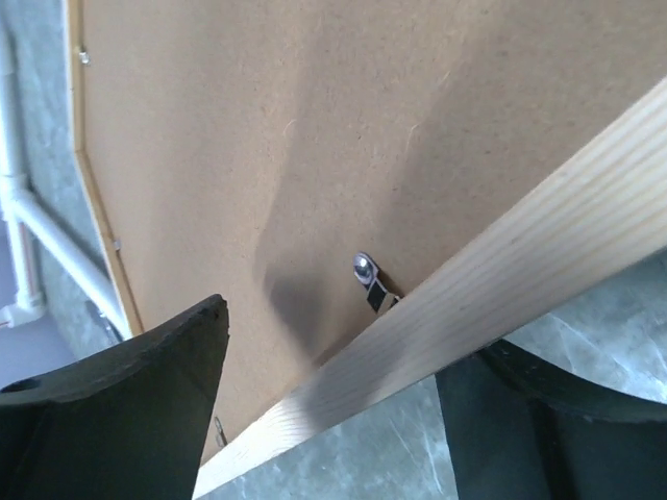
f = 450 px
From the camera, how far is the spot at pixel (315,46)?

about 140 millimeters

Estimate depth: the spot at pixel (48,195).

about 571 millimeters

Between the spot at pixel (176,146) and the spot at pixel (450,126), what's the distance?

about 182 millimeters

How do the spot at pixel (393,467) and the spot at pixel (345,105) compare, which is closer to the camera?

the spot at pixel (345,105)

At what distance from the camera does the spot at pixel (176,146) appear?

about 247 millimeters

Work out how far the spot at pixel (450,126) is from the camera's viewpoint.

about 107 millimeters

